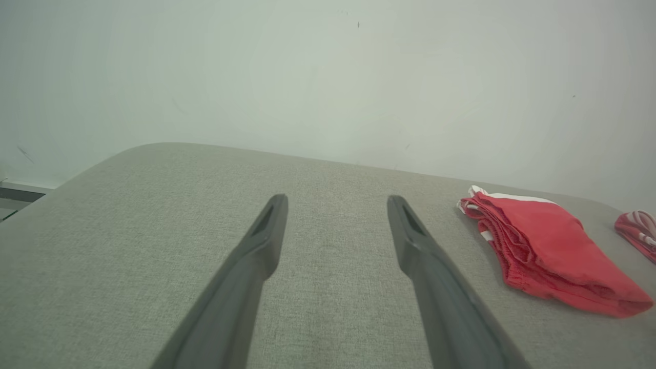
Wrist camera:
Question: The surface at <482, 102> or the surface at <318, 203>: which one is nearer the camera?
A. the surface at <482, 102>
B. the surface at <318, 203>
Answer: B.

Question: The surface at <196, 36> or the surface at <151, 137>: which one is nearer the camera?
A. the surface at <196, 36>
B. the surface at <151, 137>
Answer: A.

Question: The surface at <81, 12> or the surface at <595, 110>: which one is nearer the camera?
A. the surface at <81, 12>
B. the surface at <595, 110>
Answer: A.

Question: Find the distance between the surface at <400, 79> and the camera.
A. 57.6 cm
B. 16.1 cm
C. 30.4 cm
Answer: A.

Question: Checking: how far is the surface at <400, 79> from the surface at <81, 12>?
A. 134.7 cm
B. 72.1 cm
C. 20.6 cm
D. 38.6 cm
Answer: B.

